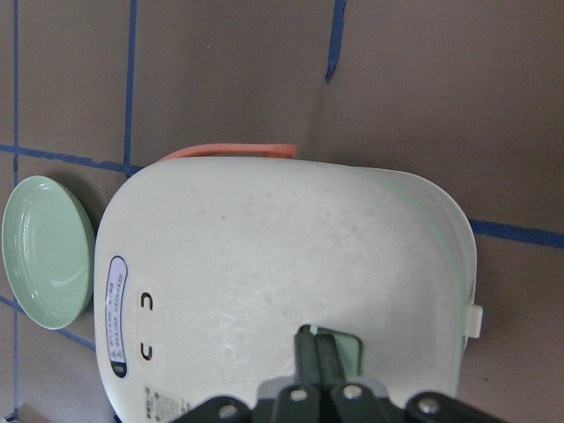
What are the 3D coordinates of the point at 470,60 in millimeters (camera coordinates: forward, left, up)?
(287, -131, 106)

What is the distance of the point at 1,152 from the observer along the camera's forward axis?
2.002ft

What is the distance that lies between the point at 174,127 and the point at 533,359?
1.235 feet

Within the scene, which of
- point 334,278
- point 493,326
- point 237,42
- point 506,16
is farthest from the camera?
point 237,42

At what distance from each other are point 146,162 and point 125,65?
4.41 inches

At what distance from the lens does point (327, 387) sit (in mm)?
121

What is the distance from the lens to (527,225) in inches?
10.95

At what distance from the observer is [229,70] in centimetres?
38.9

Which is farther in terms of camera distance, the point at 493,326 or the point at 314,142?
the point at 314,142

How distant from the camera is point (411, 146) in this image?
31.2 cm

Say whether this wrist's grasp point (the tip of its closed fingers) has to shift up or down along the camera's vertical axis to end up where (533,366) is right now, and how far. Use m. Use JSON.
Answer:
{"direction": "down", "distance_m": 0.050}

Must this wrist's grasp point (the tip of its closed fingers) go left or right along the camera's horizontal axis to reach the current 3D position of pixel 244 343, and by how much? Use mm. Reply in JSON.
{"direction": "left", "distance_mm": 28}

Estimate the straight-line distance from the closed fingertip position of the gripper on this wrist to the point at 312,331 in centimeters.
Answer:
1.2

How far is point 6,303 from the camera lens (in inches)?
25.36

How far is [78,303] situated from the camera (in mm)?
523

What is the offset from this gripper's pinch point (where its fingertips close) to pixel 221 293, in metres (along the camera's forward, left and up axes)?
(0.013, 0.038, 0.023)

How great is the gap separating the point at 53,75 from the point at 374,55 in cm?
42.7

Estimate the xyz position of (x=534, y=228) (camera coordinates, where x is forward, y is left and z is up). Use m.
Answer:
(0.276, -0.169, -0.012)

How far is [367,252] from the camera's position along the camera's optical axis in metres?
0.151

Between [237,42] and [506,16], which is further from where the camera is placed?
[237,42]

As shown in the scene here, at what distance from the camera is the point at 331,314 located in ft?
0.502

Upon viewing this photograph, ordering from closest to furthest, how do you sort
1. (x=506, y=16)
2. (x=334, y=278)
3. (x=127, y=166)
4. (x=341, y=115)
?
(x=334, y=278) → (x=506, y=16) → (x=341, y=115) → (x=127, y=166)

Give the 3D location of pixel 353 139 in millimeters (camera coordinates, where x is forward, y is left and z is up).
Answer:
(334, -57, 59)

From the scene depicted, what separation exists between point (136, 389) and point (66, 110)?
0.434m

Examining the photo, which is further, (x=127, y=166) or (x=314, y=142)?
(x=127, y=166)

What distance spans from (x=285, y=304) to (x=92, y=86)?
0.443 metres
